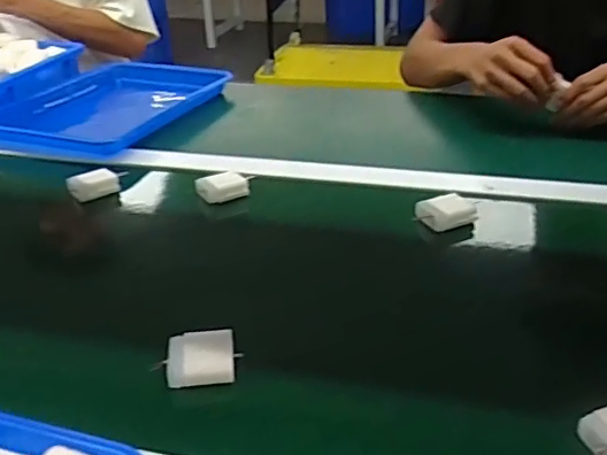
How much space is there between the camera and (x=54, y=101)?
40.78 inches

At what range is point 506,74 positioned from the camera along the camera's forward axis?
0.81 metres

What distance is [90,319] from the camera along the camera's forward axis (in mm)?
1434

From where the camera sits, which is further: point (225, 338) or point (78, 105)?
point (78, 105)

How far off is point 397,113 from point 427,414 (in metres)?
0.60

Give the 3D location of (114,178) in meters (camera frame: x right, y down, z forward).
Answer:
(-0.215, -0.055, 0.736)

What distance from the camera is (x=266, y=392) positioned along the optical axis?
58.0 cm

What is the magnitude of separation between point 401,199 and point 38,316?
3.429ft

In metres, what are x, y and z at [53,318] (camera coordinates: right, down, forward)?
(-0.551, 0.202, 1.430)

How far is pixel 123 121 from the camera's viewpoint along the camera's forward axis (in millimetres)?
1035

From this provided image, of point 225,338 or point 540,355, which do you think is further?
point 540,355

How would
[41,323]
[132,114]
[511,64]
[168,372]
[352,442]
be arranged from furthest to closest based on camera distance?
[41,323] > [132,114] > [511,64] > [352,442] > [168,372]

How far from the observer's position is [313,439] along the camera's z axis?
0.56 metres

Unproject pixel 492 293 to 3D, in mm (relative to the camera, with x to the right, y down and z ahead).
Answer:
(284, 99, 973)

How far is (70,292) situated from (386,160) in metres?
0.80

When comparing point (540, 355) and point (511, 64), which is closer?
point (511, 64)

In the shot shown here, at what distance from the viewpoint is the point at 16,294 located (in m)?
1.42

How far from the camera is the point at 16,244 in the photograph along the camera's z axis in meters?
1.41

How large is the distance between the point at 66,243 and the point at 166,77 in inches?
21.42

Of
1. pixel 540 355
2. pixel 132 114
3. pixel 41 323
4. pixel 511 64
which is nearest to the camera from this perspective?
pixel 511 64

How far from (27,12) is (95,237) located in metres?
0.49

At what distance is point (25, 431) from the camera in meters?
0.41

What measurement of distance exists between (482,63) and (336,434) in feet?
1.71
